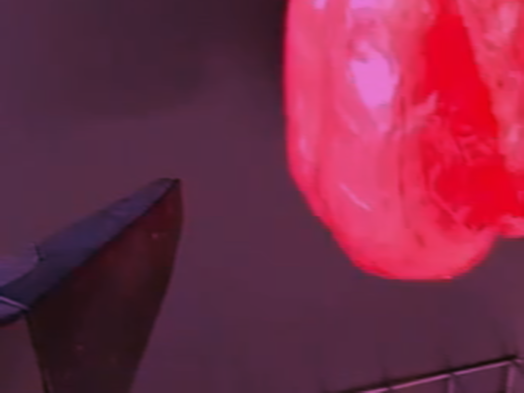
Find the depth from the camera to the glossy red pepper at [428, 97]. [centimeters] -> 11.2 cm
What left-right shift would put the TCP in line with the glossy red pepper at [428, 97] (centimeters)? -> right by 1.2 cm
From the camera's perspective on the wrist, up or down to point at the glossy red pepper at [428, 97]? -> up
